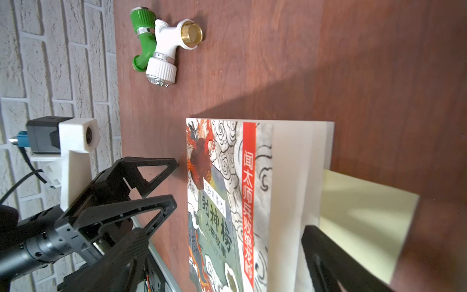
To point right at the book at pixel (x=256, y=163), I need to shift 0.02 meters right and 0.03 meters up.
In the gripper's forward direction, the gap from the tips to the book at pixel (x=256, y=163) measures 0.02 meters.
